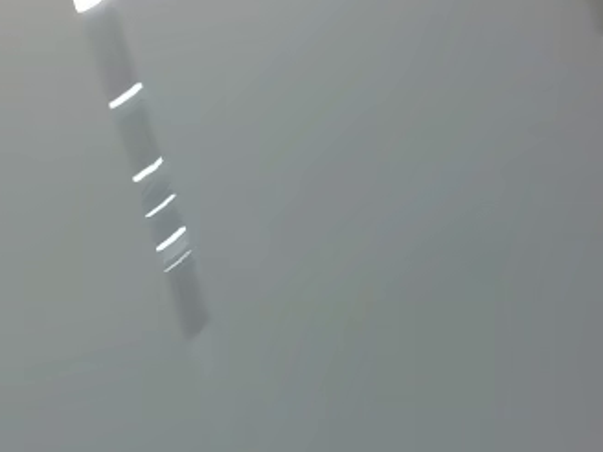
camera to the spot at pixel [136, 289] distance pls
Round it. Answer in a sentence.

The spot at pixel [136, 289] lies at roughly 88cm from the camera.

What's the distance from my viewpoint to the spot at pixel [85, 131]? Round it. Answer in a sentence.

As far as I can tell, the spot at pixel [85, 131] is 89cm from the camera.

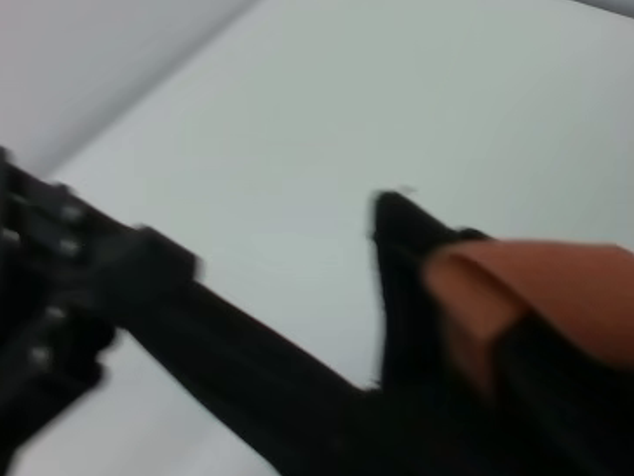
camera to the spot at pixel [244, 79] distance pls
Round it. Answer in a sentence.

The spot at pixel [244, 79] lies at roughly 75cm from the camera.

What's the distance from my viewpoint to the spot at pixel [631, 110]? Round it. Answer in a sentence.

As far as I can tell, the spot at pixel [631, 110] is 55cm from the camera.

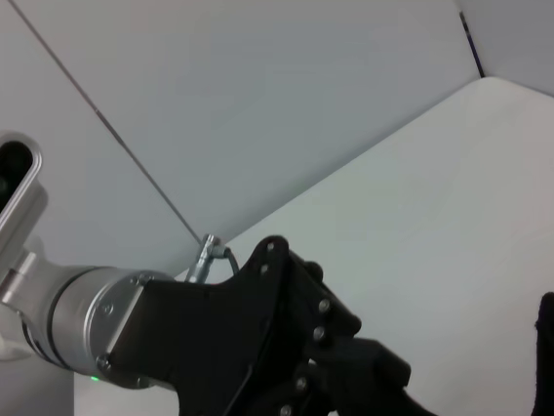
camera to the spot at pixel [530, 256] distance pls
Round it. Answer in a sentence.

The spot at pixel [530, 256] lies at roughly 48cm from the camera.

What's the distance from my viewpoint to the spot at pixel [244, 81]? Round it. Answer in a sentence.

As far as I can tell, the spot at pixel [244, 81] is 67cm from the camera.

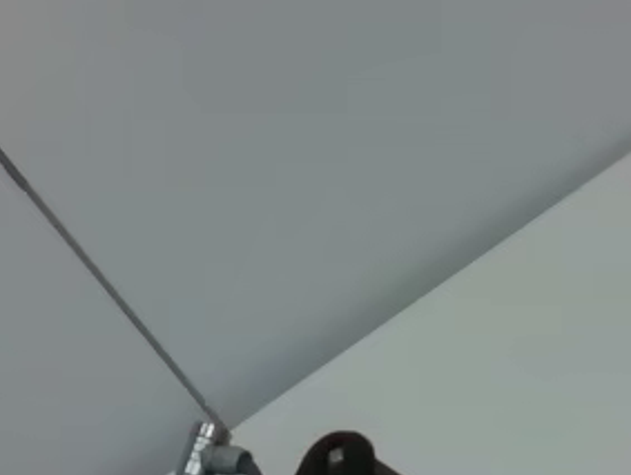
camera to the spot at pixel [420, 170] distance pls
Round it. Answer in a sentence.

The spot at pixel [420, 170] lies at roughly 73cm from the camera.

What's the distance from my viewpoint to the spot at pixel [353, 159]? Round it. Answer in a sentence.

As far as I can tell, the spot at pixel [353, 159] is 72cm from the camera.

